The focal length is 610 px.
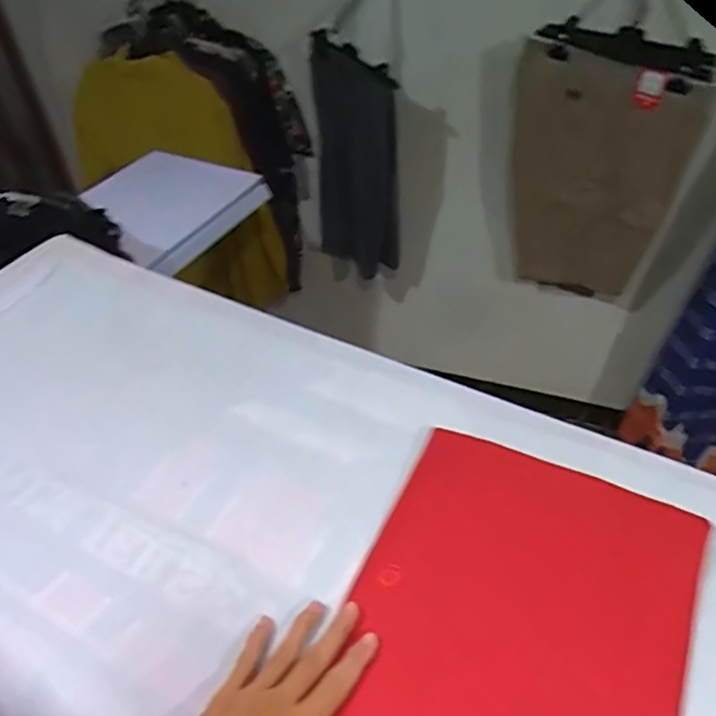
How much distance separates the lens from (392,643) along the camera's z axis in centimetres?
47.2

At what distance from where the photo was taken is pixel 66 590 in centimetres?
51.3

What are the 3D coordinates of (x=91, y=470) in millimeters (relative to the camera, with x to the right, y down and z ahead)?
(-271, 114, 615)

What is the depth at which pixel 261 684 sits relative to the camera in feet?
1.44

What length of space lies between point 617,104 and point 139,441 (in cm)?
111.7

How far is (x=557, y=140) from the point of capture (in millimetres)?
1325

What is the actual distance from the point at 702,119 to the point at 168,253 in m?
1.01

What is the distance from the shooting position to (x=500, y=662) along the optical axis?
46.6cm

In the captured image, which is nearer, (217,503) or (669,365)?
(217,503)

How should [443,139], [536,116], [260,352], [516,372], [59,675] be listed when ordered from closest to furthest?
[59,675] < [260,352] < [536,116] < [443,139] < [516,372]

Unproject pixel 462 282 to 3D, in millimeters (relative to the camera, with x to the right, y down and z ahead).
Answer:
(302, -220, 1775)

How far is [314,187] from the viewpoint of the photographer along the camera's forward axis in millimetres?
1636

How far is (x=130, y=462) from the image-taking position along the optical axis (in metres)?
0.62

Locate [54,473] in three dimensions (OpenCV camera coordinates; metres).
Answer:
(-0.308, 0.118, 0.615)

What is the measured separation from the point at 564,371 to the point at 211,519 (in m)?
1.44

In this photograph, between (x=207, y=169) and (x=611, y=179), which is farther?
(x=611, y=179)

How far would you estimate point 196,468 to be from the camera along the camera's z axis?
0.60 m

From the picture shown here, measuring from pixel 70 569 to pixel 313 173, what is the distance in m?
1.27

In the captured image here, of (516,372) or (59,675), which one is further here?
(516,372)

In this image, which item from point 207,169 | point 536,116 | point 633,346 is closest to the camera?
point 207,169

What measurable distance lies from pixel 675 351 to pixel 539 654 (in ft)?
3.57

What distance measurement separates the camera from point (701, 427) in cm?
143.1

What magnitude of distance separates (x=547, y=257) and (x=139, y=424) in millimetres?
1156
